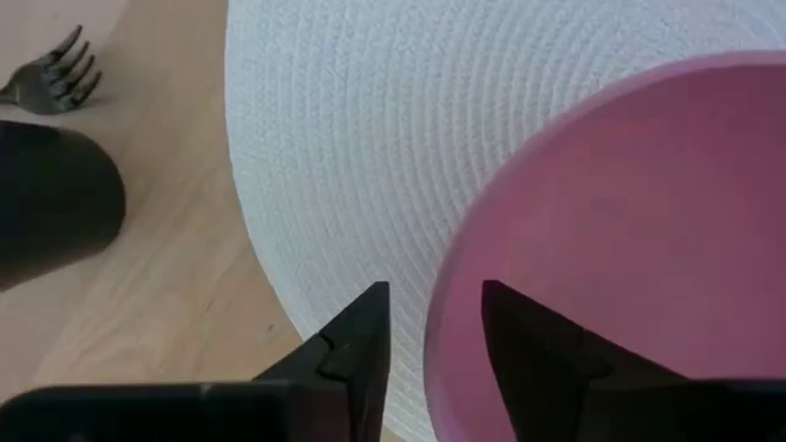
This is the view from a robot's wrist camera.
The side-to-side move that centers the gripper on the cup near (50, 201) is 13 cm left.
